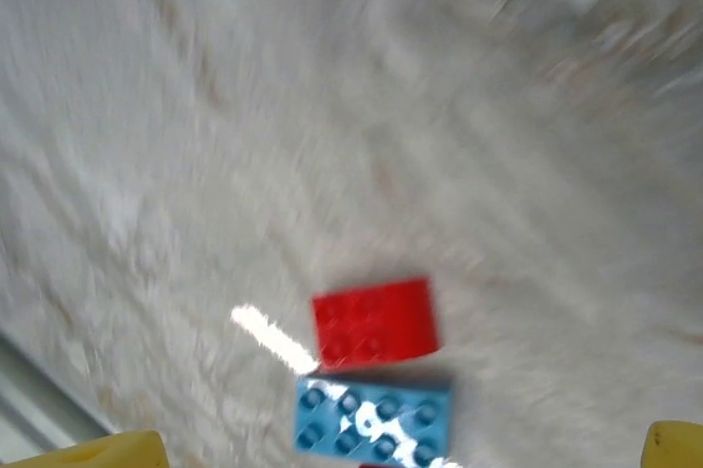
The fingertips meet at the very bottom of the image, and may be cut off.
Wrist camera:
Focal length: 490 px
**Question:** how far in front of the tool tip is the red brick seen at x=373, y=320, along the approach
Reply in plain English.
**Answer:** It's 9.7 cm.

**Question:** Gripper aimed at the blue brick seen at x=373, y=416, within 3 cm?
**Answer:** No.

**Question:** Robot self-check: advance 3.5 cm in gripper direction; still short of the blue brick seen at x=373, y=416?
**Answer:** Yes.

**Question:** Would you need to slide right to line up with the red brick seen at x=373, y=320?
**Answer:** No.

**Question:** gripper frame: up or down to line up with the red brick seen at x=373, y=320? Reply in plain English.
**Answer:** For pointing at the red brick seen at x=373, y=320, the required vertical shift in the gripper's own frame is down.

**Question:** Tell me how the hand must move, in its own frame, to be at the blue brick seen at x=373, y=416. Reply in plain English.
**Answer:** It's 1.1 cm left, 6.7 cm down and 8.1 cm forward in the gripper's frame.

